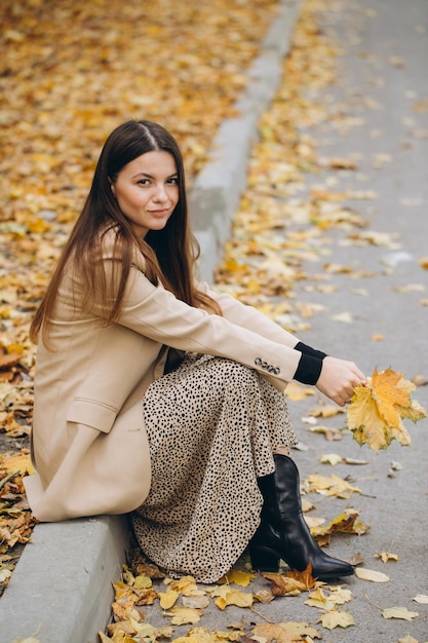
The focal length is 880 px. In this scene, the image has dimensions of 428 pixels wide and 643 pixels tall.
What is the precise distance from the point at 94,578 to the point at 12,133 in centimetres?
552

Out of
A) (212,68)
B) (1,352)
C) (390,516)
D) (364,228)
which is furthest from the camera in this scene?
(212,68)

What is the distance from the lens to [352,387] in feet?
8.94

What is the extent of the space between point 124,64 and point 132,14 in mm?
2248

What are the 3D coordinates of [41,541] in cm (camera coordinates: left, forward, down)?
(49, 249, 63)

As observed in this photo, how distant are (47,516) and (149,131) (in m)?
1.21

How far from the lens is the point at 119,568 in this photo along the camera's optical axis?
2.71 m

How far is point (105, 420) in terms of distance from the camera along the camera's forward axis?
2627 millimetres

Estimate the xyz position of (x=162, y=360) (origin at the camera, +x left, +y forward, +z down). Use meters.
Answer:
(0.17, 2.86, 0.13)

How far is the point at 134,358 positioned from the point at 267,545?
0.73m

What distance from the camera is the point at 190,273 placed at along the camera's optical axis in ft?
9.79

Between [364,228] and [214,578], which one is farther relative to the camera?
[364,228]

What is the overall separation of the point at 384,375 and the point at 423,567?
0.66 meters

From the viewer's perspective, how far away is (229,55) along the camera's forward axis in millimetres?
9461

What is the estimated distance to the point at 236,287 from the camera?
195 inches

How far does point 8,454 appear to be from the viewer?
320cm

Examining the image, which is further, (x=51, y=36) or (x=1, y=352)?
(x=51, y=36)

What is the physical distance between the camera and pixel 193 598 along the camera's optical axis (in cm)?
265

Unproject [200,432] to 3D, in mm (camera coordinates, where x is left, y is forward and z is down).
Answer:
(40, 2648, 336)

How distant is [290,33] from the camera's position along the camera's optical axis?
35.3 feet

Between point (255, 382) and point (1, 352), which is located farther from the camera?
point (1, 352)

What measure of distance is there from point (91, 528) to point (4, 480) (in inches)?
20.4

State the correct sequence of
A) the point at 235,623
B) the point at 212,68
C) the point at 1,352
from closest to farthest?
the point at 235,623, the point at 1,352, the point at 212,68
